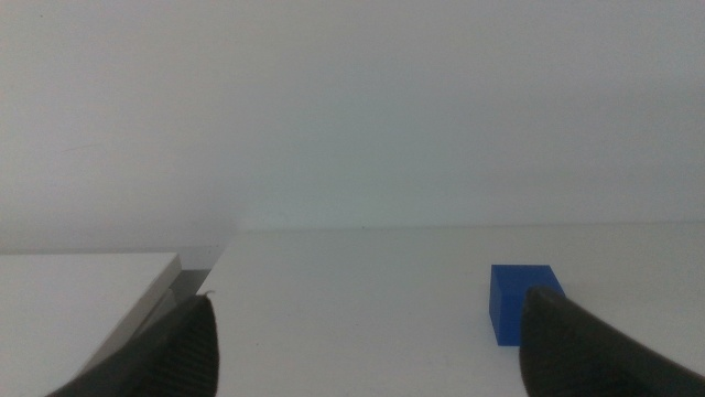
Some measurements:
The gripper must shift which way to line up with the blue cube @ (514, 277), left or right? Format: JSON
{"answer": "right"}

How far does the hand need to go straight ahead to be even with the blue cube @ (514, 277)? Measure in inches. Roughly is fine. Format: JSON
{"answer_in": 11}

